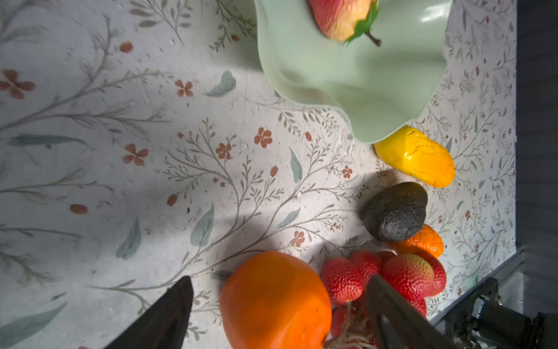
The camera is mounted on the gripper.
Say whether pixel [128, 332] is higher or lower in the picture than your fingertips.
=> lower
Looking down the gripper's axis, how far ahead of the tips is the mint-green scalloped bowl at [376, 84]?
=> about 0.156 m
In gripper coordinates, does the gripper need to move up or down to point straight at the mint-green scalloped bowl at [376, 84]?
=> up
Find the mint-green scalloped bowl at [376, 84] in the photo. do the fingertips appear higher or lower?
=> lower
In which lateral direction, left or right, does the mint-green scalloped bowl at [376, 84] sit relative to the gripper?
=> right
